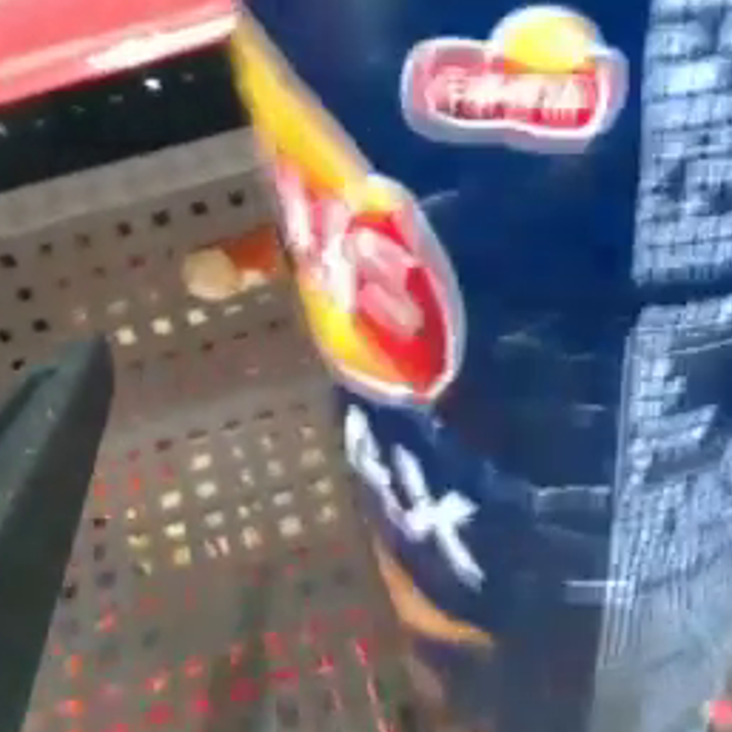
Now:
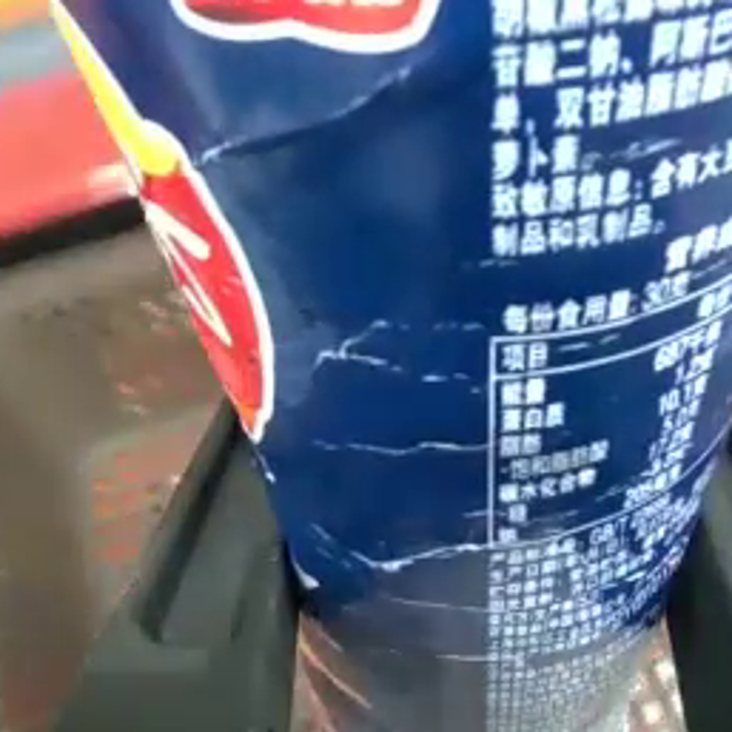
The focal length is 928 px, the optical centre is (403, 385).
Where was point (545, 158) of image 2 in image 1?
moved
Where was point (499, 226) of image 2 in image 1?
moved
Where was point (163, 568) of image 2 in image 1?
on the gripper
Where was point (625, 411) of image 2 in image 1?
on the gripper
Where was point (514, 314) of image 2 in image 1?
moved
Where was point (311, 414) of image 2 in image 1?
on the gripper
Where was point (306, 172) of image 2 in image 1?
on the gripper
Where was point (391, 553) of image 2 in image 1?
on the gripper
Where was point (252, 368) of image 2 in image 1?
on the gripper
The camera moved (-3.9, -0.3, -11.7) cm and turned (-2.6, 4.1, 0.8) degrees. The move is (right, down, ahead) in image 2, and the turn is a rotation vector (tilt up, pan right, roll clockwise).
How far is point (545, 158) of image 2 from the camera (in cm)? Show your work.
Same point in image 1: it moved, so can't triangulate
Depth by eye ≈ 5.0 cm
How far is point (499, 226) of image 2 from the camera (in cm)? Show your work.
Same point in image 1: it moved, so can't triangulate
Depth by eye ≈ 5.3 cm
